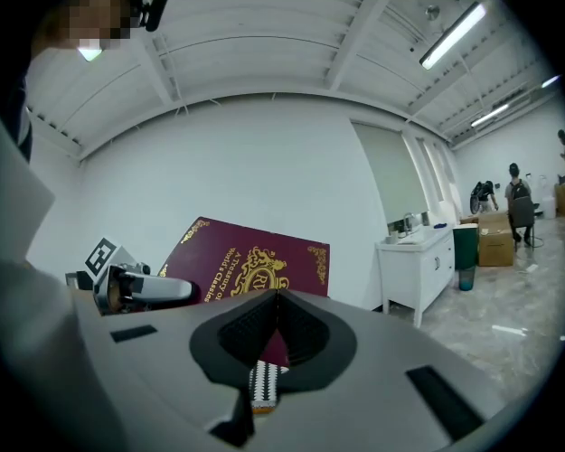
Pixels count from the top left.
From where this photo was taken, how far away is the surface at <313, 122>? Roughly is fine.
About 1.5 metres.
Is the distance from the camera to the surface at <259, 161> smaller than the distance from the camera to the surface at <284, 266>? Return a boolean.
False
How much distance separates the camera from the surface at <372, 192>? Roughly is fine.
About 1.5 metres.
How far from the camera would you say the surface at <318, 208> is? Roughly is fine.
About 1.3 metres.
Need depth of the surface at <334, 159> from the camera. Roughly is fine.
About 1.4 metres.
Calculate the distance from the surface at <259, 161> to the surface at <284, 266>. Roughly is fine.
About 1.3 metres.
How far away does the surface at <266, 186> sit from the point where this was shot? Roughly is fine.
About 1.3 metres.
